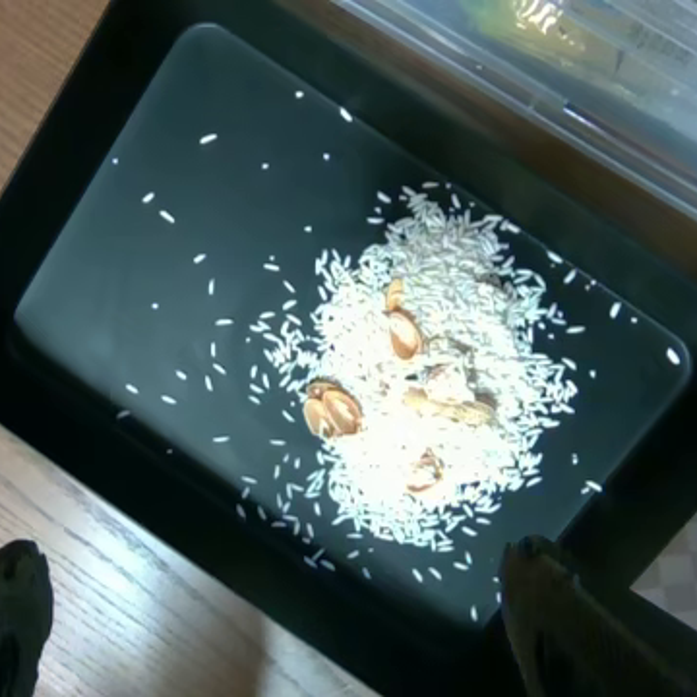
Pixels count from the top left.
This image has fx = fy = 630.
Give the horizontal offset in the image from the fingertips to the black tray seen at 43,366. Report lengths in centimeters. Reply in plain English. From here, 10.2 cm left.
How far must I push the gripper forward so the fingertips line up with the black tray seen at 43,366, in centimeters? Reply in plain English. 18.1 cm from the fingertips.
